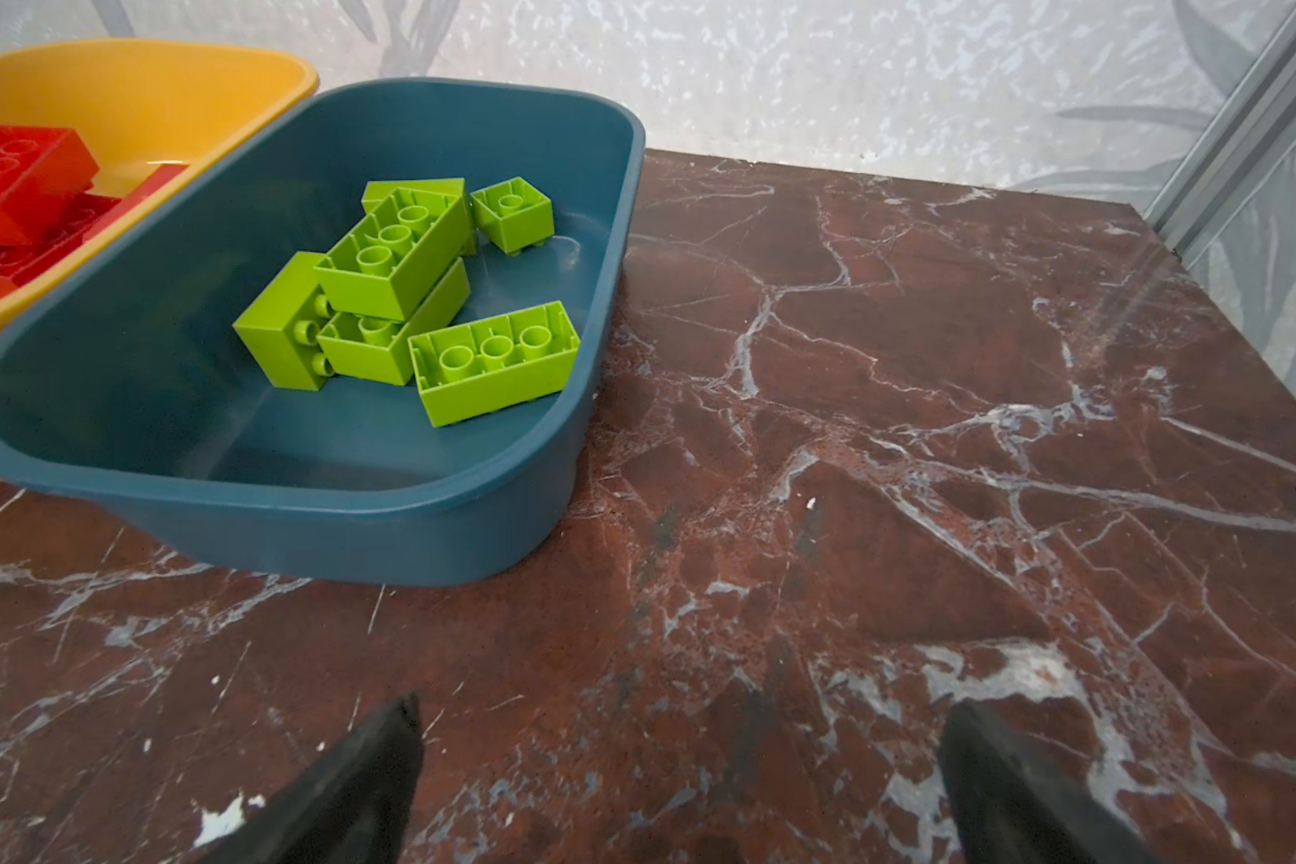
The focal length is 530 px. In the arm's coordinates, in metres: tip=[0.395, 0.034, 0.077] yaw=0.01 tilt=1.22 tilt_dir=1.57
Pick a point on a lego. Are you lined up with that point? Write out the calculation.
Lego: at (491, 364)
Spot straight below the gripper: (655, 805)
Offset right in the image ≈ -0.070 m
Offset up in the image ≈ 0.136 m
Image right, in the arm's axes = (cos(yaw), sin(yaw)) = (cos(0.01), sin(0.01)) = (1.000, 0.010)
Image up, in the arm's axes = (-sin(yaw), cos(yaw)) = (-0.010, 1.000)
Move = offset right × image right + offset up × image up = -0.070 × (1.000, 0.010) + 0.136 × (-0.010, 1.000) = (-0.071, 0.135) m
New position = tip + move = (0.395, 0.034) + (-0.071, 0.135) = (0.324, 0.169) m
Distance to move = √((-0.071)² + 0.135²) = 0.153 m
Lined up (within 0.02 m)? 0.153 ≥ 0.02, so no
